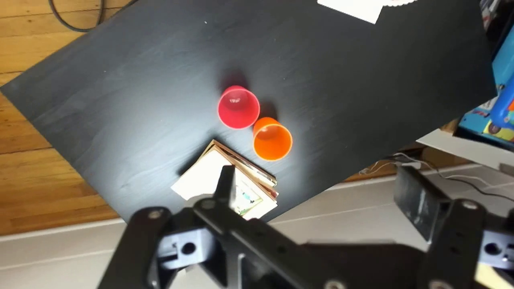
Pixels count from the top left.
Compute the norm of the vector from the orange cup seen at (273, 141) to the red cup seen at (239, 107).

103 mm

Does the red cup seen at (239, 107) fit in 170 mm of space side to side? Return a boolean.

true

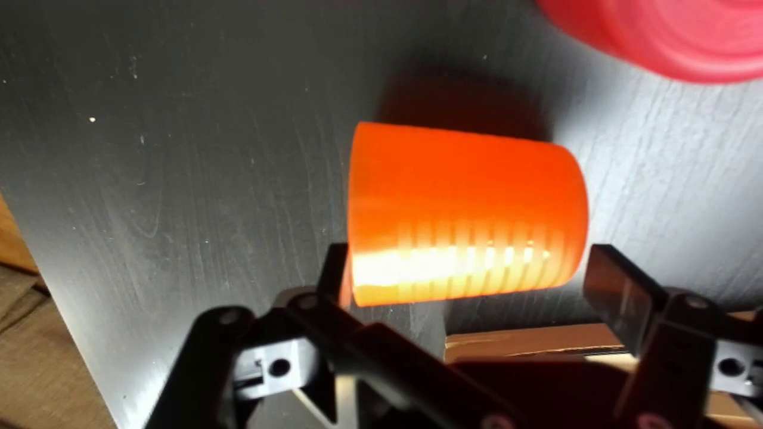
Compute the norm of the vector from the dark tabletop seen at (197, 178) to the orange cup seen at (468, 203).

167 mm

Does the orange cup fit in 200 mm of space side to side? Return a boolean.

true

